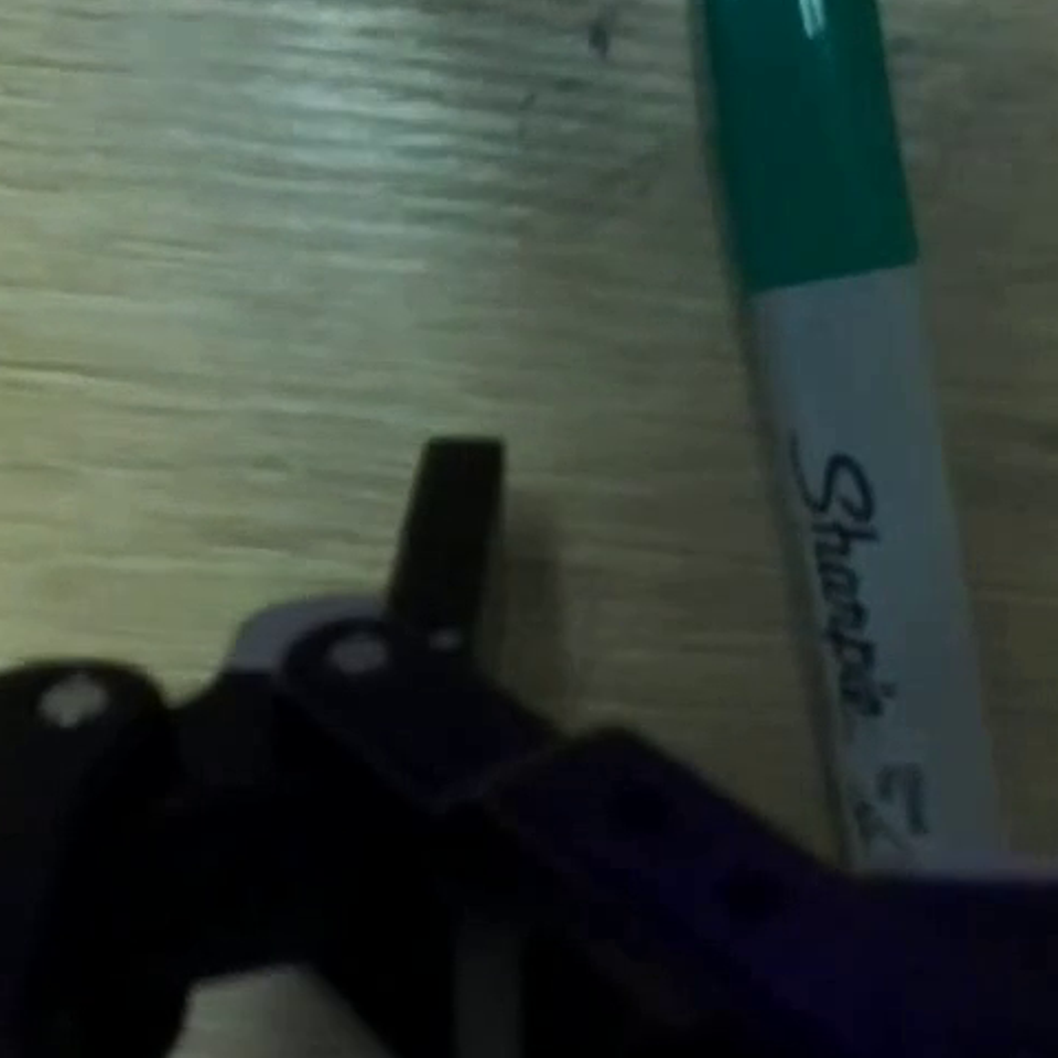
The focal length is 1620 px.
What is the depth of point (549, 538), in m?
0.192
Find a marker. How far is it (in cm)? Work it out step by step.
Location: (849, 358)
Edges: (747, 364), (925, 334)
Apparent size = √((925 − 747)² + (364 − 334)²) = 181 px
Actual size ≈ 2.0 cm
Distance = focal length × actual size / apparent size = 1620 × 2.0 / 181 = 17.9 cm
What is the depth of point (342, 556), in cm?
19.2
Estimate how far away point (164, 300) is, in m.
0.192
